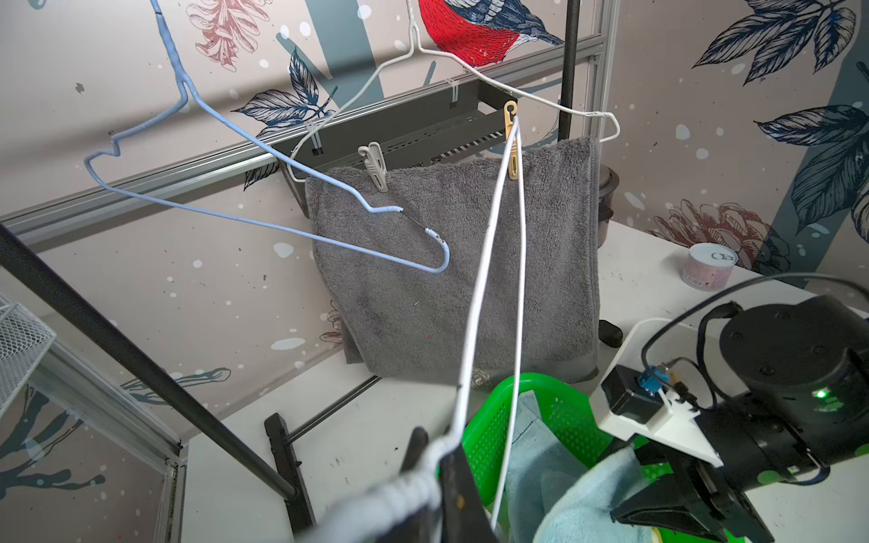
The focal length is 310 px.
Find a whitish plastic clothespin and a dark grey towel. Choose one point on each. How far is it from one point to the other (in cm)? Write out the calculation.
Whitish plastic clothespin: at (372, 153), depth ~ 35.3 cm
Dark grey towel: at (403, 308), depth ~ 47.8 cm
Offset across the image ~ 18.5 cm
Depth offset = 47.8 - 35.3 = 12.5 cm
Total distance = sqrt(offset across the image**2 + depth offset**2) = sqrt(18.5**2 + 12.5**2) = 22.3 cm
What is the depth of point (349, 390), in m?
0.602
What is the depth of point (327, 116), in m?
0.543
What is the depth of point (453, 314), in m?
0.475
